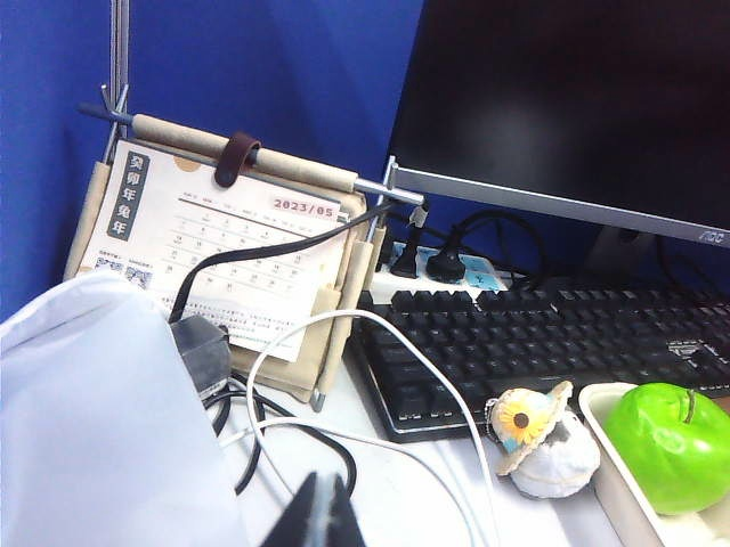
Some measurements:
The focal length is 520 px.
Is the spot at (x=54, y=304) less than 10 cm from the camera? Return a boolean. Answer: false
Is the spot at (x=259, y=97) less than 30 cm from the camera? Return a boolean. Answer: false
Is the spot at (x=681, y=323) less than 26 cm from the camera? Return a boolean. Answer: false
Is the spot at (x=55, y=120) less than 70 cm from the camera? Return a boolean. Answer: true
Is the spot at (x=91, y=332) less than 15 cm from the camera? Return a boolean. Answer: false
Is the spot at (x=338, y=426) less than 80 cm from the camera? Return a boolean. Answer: true
